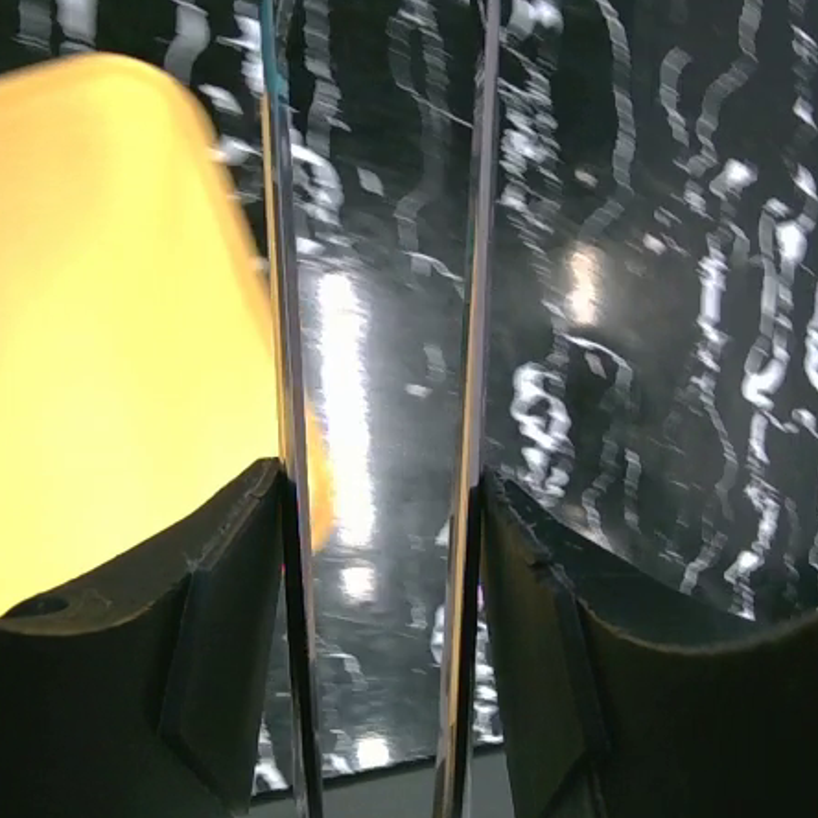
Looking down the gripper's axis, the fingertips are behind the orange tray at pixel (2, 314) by 124 mm.
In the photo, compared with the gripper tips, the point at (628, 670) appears lower.
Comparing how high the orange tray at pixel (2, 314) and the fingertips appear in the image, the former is higher.
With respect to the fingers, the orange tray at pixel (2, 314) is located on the left.
